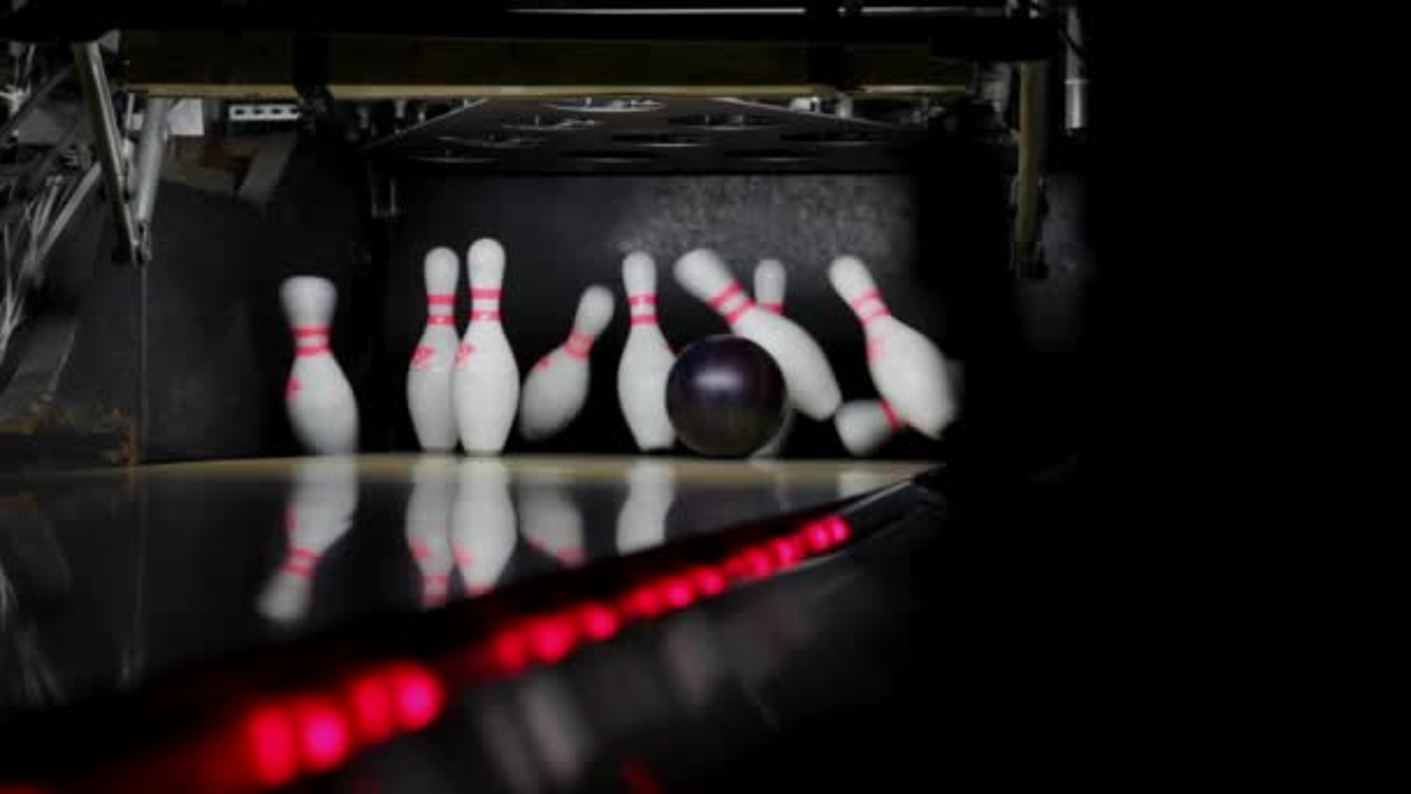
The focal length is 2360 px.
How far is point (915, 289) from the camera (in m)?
4.405
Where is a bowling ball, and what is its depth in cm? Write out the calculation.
Pixel: (725, 395)
Endpoints: (697, 342), (753, 451)
Apparent span = sqrt((753 - 697)**2 + (451 - 342)**2) = 123 px
Physical span ~ 20.6 cm
Distance from the camera = focal length * physical span / apparent span = 2360 * 20.6 / 123 = 395.3 cm
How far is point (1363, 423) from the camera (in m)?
3.043
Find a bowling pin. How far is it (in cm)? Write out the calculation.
Pixel: (486, 361)
Endpoints: (483, 453), (486, 237)
Apparent span = sqrt((486 - 483)**2 + (453 - 237)**2) = 216 px
Physical span ~ 38.8 cm
Distance from the camera = focal length * physical span / apparent span = 2360 * 38.8 / 216 = 423.9 cm
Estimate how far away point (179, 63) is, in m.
3.536
